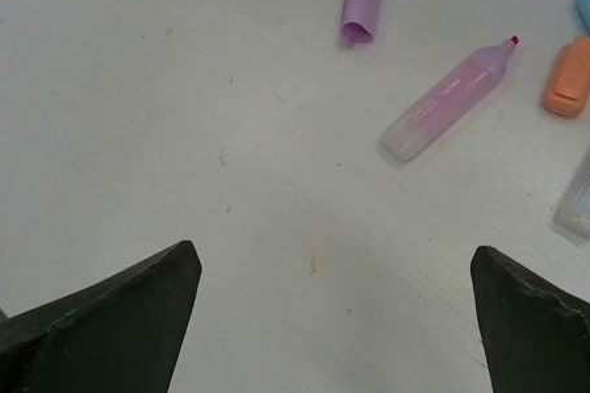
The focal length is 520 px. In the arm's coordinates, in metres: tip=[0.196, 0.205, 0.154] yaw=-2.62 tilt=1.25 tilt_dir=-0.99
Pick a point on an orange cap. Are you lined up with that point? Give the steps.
Orange cap: at (569, 84)
Going straight down, the gripper lands at: (383, 322)
Gap right in the picture ≈ 0.107 m
Gap up in the picture ≈ 0.126 m
Picture right, in the arm's axes = (cos(yaw), sin(yaw)) = (cos(-2.62), sin(-2.62)) = (-0.867, -0.498)
Picture up, in the arm's axes = (-sin(yaw), cos(yaw)) = (0.498, -0.867)
Move = gap right * picture right + gap up * picture up = 0.107 * (-0.867, -0.498) + 0.126 * (0.498, -0.867) = (-0.030, -0.163) m
Goal = tip + move = (0.196, 0.205) + (-0.030, -0.163) = (0.166, 0.042) m
Distance to move = sqrt((-0.030)^2 + (-0.163)^2) = 0.166 m
Lined up (within 0.02 m)? 0.166 >= 0.02, so no
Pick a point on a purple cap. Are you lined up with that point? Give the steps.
Purple cap: at (362, 1)
Going straight down, the gripper lands at: (383, 322)
Gap right in the picture ≈ -0.009 m
Gap up in the picture ≈ 0.193 m
Picture right, in the arm's axes = (cos(yaw), sin(yaw)) = (cos(-2.62), sin(-2.62)) = (-0.867, -0.498)
Picture up, in the arm's axes = (-sin(yaw), cos(yaw)) = (0.498, -0.867)
Move = gap right * picture right + gap up * picture up = -0.009 * (-0.867, -0.498) + 0.193 * (0.498, -0.867) = (0.104, -0.163) m
Goal = tip + move = (0.196, 0.205) + (0.104, -0.163) = (0.300, 0.042) m
Distance to move = sqrt(0.104^2 + (-0.163)^2) = 0.193 m
Lined up (within 0.02 m)? 0.193 >= 0.02, so no
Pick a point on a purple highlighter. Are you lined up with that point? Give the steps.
Purple highlighter: at (478, 74)
Going straight down, the gripper lands at: (383, 322)
Gap right in the picture ≈ 0.059 m
Gap up in the picture ≈ 0.138 m
Picture right, in the arm's axes = (cos(yaw), sin(yaw)) = (cos(-2.62), sin(-2.62)) = (-0.867, -0.498)
Picture up, in the arm's axes = (-sin(yaw), cos(yaw)) = (0.498, -0.867)
Move = gap right * picture right + gap up * picture up = 0.059 * (-0.867, -0.498) + 0.138 * (0.498, -0.867) = (0.018, -0.149) m
Goal = tip + move = (0.196, 0.205) + (0.018, -0.149) = (0.214, 0.056) m
Distance to move = sqrt(0.018^2 + (-0.149)^2) = 0.150 m
Lined up (within 0.02 m)? 0.150 >= 0.02, so no
